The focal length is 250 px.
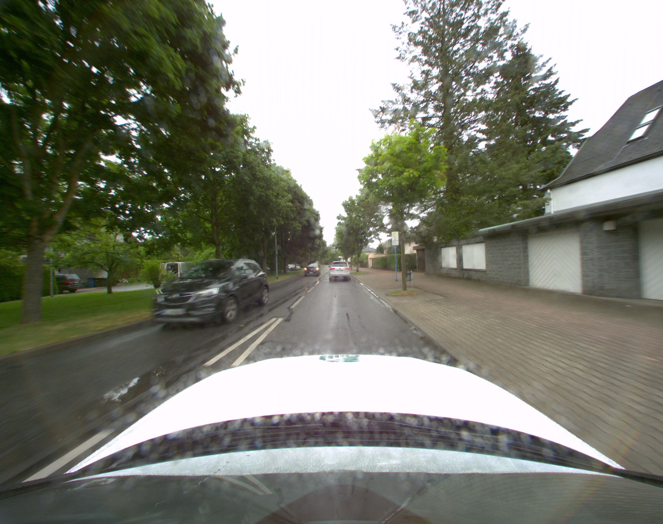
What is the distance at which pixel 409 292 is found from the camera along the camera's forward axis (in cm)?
1058

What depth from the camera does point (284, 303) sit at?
894cm

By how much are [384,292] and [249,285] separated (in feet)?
21.8

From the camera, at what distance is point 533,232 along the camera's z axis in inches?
380

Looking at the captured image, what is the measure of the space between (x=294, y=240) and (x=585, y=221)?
3262cm

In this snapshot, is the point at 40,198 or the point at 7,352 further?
the point at 40,198

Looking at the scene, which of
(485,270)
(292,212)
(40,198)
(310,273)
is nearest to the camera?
(40,198)

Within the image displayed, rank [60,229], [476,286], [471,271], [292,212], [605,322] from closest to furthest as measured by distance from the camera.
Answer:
[605,322], [60,229], [476,286], [471,271], [292,212]

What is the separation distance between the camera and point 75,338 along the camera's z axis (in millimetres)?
4917

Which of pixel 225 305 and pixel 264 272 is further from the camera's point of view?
pixel 264 272

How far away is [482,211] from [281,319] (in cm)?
1559

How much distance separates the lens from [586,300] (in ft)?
21.8

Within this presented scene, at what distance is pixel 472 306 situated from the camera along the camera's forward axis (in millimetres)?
7164

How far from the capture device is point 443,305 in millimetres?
7611

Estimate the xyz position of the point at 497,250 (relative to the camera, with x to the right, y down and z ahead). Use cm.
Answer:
(743, -45, 1139)

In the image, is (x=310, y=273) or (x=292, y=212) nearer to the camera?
(x=292, y=212)

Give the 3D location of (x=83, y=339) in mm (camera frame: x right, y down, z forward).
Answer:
(-5087, 1578, 4998)

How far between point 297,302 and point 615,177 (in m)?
16.1

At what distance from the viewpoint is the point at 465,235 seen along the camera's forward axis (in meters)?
16.3

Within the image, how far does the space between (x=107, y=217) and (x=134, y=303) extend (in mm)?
3762

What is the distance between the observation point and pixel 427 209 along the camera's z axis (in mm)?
20409

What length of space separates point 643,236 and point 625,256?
631 mm

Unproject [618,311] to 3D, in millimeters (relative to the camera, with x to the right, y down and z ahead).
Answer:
(6178, 1107, 5428)
